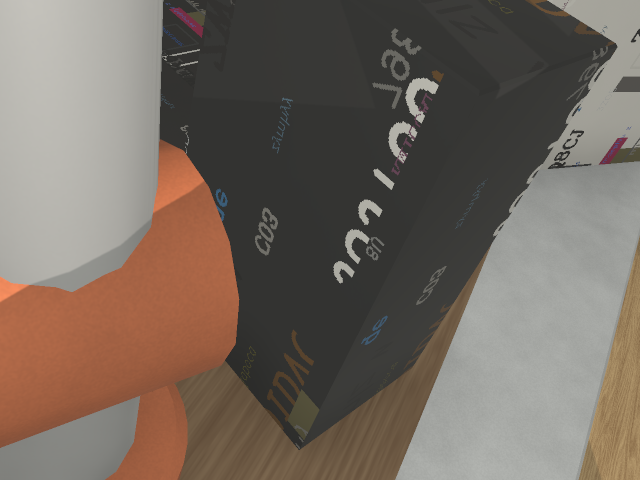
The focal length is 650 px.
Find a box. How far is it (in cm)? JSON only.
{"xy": [369, 173], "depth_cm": 16.7}
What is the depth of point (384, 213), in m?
0.168
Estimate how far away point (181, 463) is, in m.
0.196
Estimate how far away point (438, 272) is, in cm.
20.8
